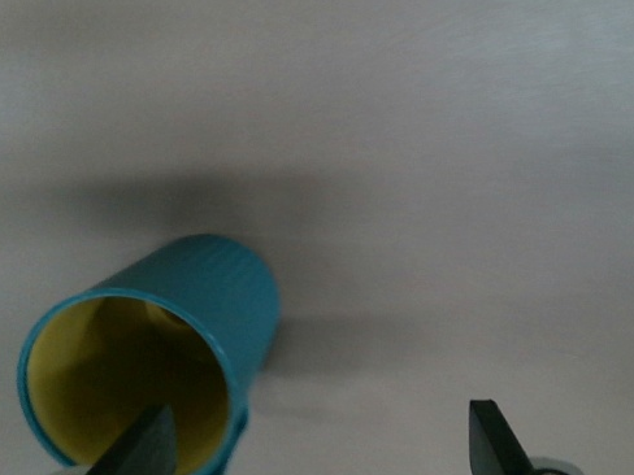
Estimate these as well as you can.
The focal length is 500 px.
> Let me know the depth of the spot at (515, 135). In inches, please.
Looks like 9.1 inches.
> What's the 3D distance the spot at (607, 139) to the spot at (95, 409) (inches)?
Estimated: 10.0 inches.
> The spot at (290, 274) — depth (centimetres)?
The camera is 26.0 centimetres from the spot at (290, 274).
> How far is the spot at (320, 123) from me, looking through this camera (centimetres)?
Roughly 24.1 centimetres.
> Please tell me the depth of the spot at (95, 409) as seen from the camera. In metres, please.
Maybe 0.210 metres.
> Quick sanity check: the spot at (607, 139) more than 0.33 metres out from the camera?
No.
